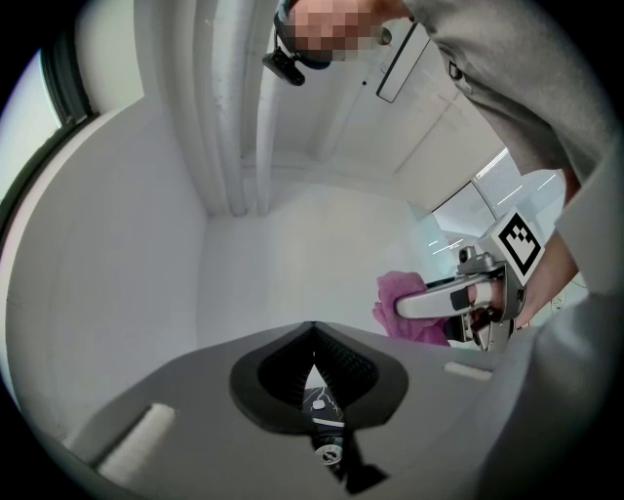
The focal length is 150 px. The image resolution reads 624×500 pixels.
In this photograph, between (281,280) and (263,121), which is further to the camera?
(281,280)

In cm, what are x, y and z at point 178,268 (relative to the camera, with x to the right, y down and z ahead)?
(-77.0, 10.1, 67.3)

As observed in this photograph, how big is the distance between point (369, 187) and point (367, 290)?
1.74m

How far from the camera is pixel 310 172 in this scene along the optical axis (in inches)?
75.62

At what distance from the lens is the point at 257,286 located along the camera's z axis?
1.01 meters

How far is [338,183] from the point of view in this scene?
1982mm

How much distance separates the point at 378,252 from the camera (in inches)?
59.47

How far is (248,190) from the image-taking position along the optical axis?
46.81 inches

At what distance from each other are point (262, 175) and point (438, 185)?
2.93 m

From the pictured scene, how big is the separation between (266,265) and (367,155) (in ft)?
7.69

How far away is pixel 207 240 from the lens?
1046mm

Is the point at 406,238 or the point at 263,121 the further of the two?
the point at 406,238

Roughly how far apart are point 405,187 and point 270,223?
2.71 metres

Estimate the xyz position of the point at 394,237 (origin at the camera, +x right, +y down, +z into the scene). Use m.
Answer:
(1.043, -0.163, 1.732)

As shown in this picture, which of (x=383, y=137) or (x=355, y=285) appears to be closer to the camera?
(x=355, y=285)

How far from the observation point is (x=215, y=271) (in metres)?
0.96

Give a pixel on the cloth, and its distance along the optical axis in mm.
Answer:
[396, 294], 153 mm

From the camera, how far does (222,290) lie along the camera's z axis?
92.5cm
